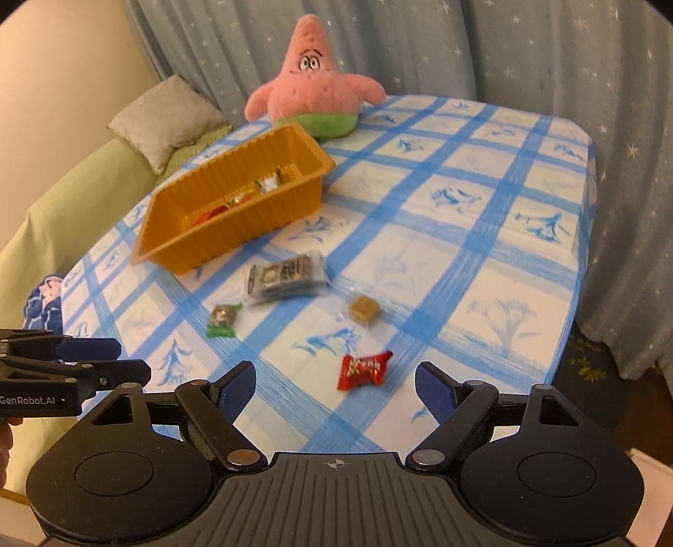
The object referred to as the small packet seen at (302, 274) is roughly 8.2 cm long.
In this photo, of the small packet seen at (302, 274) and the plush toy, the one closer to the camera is the small packet.
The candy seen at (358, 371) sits 21.9 cm from the camera.
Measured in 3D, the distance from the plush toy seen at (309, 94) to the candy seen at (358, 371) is 44.1 cm.
